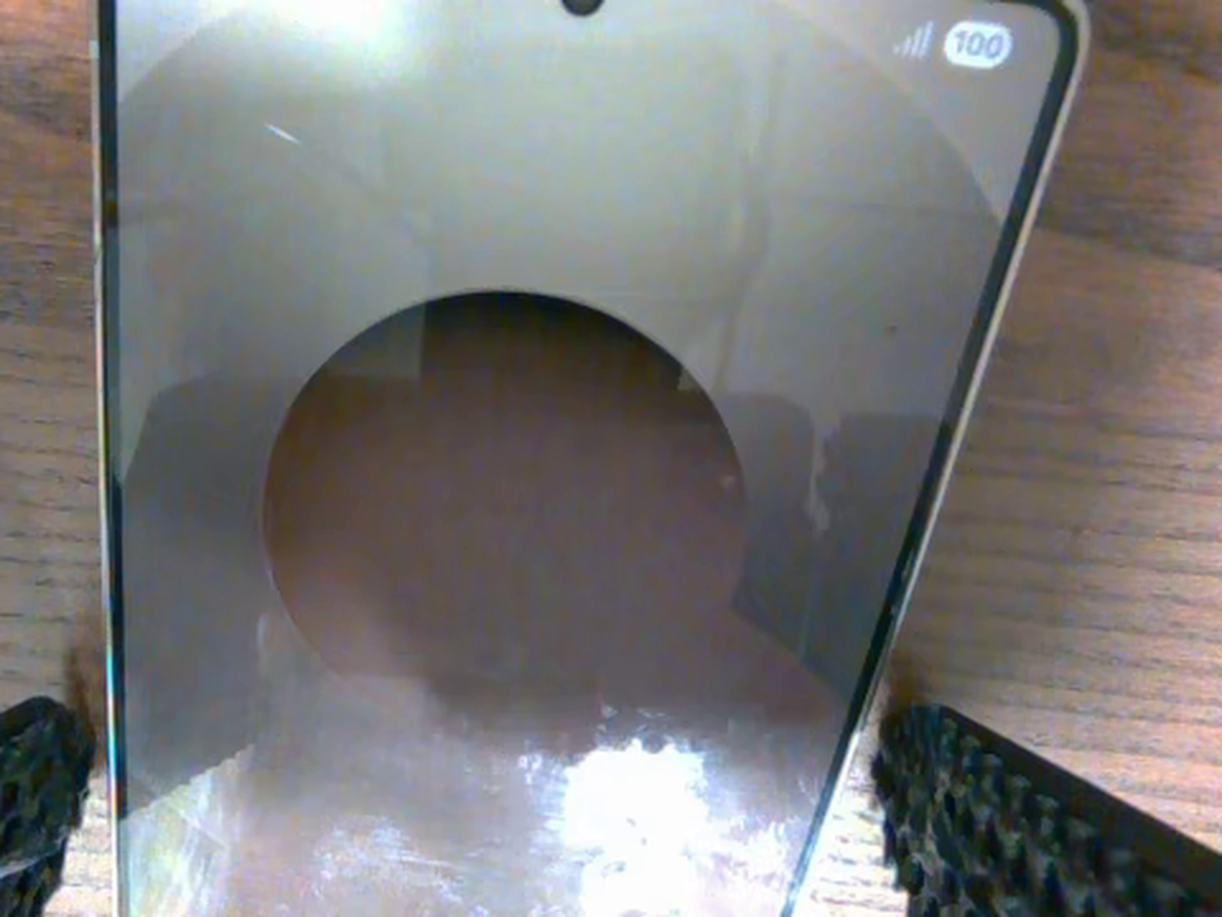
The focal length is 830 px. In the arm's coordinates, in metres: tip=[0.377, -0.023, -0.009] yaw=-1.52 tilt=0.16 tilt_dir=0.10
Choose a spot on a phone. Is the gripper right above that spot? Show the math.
Phone: at (561, 258)
Where the gripper would land: (481, 752)
Error right in the image ≈ 0.007 m
Error up in the image ≈ 0.056 m
Image right, in the arm's axes = (cos(yaw), sin(yaw)) = (cos(-1.52), sin(-1.52)) = (0.051, -0.999)
Image up, in the arm's axes = (-sin(yaw), cos(yaw)) = (0.999, 0.051)
Move = error right × image right + error up × image up = 0.007 × (0.051, -0.999) + 0.056 × (0.999, 0.051) = (0.056, -0.004) m
New position = tip + move = (0.377, -0.023) + (0.056, -0.004) = (0.433, -0.027) m
Length of the move = √(0.056² + (-0.004)²) = 0.056 m
Lined up (within 0.02 m)? 0.056 ≥ 0.02, so no
